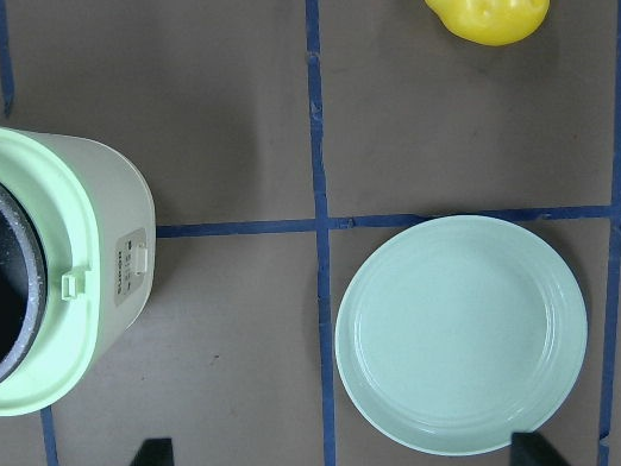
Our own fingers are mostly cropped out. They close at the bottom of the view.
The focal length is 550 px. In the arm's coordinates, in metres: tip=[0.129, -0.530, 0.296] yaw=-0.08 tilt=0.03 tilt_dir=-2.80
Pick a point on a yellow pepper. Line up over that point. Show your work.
Yellow pepper: at (489, 2)
Where the gripper would land: (324, 278)
Offset right in the image ~ 0.115 m
Offset up in the image ~ 0.200 m
Image right, in the arm's axes = (cos(yaw), sin(yaw)) = (cos(-0.08), sin(-0.08)) = (0.997, -0.080)
Image up, in the arm's axes = (-sin(yaw), cos(yaw)) = (0.080, 0.997)
Move = offset right * image right + offset up * image up = 0.115 * (0.997, -0.080) + 0.200 * (0.080, 0.997) = (0.131, 0.190) m
Goal = tip + move = (0.129, -0.530) + (0.131, 0.190) = (0.260, -0.340) m
Length of the move = sqrt(0.131**2 + 0.190**2) = 0.231 m
Lined up before the move (within 0.02 m)? 0.231 >= 0.02, so no
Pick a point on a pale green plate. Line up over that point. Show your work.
Pale green plate: at (459, 337)
Where the gripper would land: (324, 278)
Offset right in the image ~ 0.112 m
Offset up in the image ~ -0.050 m
Image right, in the arm's axes = (cos(yaw), sin(yaw)) = (cos(-0.08), sin(-0.08)) = (0.997, -0.080)
Image up, in the arm's axes = (-sin(yaw), cos(yaw)) = (0.080, 0.997)
Move = offset right * image right + offset up * image up = 0.112 * (0.997, -0.080) + (-0.050) * (0.080, 0.997) = (0.108, -0.059) m
Goal = tip + move = (0.129, -0.530) + (0.108, -0.059) = (0.237, -0.589) m
Length of the move = sqrt(0.108**2 + (-0.059)**2) = 0.123 m
Lined up before the move (within 0.02 m)? 0.123 >= 0.02, so no
